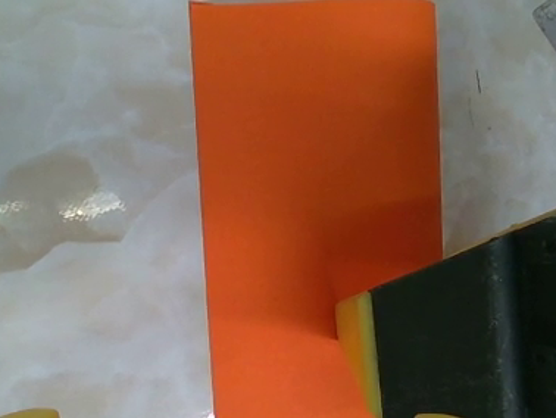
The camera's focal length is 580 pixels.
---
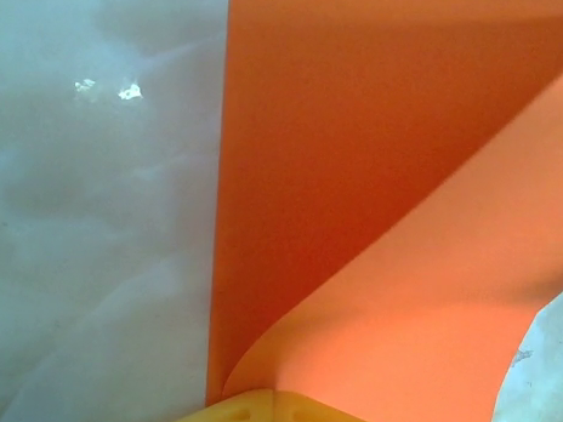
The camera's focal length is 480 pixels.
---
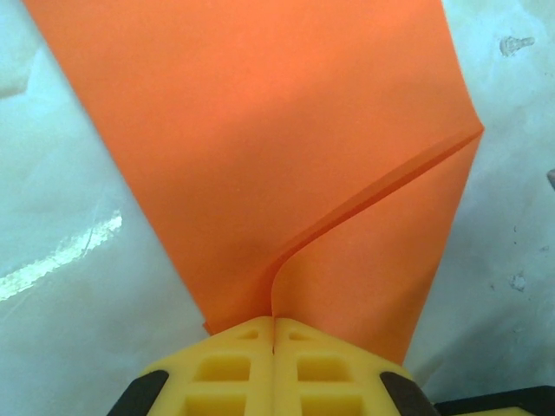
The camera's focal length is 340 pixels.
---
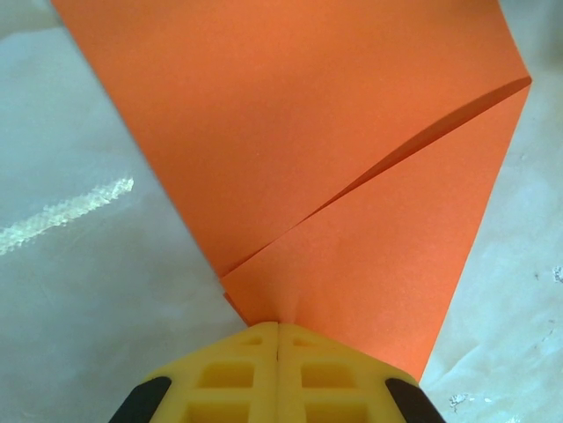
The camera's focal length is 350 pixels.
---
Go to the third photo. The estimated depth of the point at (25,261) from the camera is 7.6 cm.
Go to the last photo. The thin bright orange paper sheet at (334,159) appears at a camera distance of 8.9 cm.
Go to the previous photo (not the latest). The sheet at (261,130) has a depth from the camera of 8.8 cm.
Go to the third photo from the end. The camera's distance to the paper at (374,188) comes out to 9.1 cm.
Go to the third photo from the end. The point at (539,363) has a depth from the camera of 15.3 cm.
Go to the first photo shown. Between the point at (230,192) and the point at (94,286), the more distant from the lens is the point at (230,192).
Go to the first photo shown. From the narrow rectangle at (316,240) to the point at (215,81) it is 6.4 cm.
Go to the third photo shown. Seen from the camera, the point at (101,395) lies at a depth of 8.4 cm.
